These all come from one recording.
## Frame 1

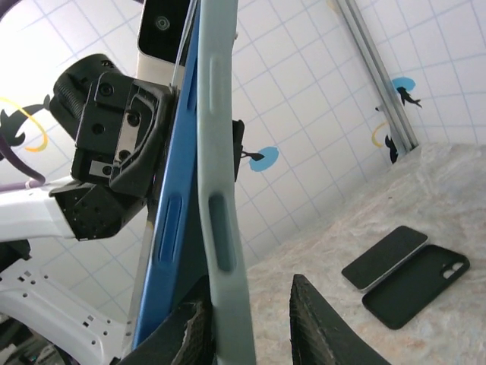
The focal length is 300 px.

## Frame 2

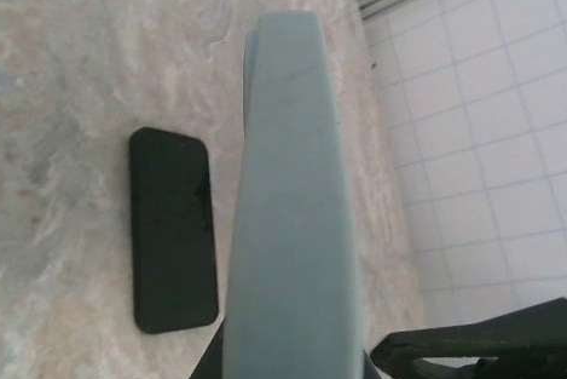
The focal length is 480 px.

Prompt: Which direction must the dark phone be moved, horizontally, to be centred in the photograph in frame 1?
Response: left

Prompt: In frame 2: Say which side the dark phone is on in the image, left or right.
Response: left

